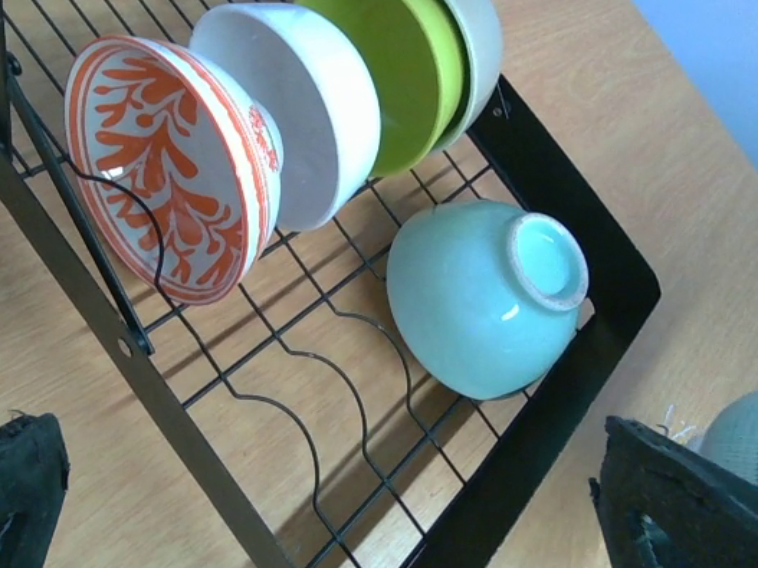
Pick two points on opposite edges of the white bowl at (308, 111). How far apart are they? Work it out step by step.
Real size: about 9.3 cm
Edges: (251, 3), (349, 198)
Size in pixels = sqrt((349 - 251)^2 + (198 - 3)^2) = 218 px
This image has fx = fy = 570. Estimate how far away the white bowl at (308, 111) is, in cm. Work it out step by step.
Distance = focal length * real size / size in pixels = 570 * 9.3 / 218 = 24.3 cm
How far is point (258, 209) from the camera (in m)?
0.21
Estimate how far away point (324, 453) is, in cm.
29.1
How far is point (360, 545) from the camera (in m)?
0.28
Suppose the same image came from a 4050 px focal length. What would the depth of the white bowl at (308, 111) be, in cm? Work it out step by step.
Distance = focal length * real size / size in pixels = 4050 * 9.3 / 218 = 172.8 cm
